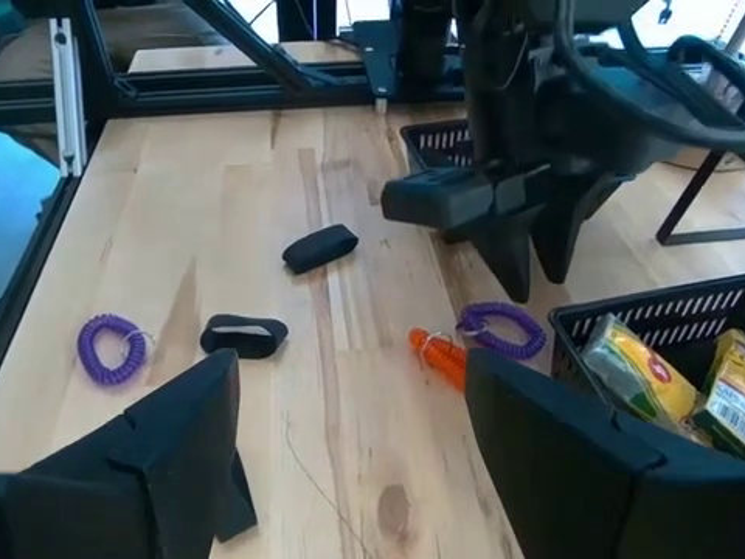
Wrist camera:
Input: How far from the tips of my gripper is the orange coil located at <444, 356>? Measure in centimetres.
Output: 23.0 cm
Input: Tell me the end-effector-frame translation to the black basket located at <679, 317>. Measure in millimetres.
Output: Right: 217 mm; down: 77 mm; forward: 189 mm
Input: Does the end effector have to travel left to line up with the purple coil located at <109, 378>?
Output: Yep
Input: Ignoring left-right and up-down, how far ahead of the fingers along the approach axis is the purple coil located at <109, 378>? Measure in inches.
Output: 7.3 in
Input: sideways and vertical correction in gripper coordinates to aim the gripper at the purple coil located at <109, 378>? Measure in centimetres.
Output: Left: 14.3 cm; down: 11.8 cm
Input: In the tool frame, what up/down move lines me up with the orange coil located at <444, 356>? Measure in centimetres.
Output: Down: 10.5 cm
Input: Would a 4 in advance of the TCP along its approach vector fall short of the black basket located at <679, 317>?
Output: Yep
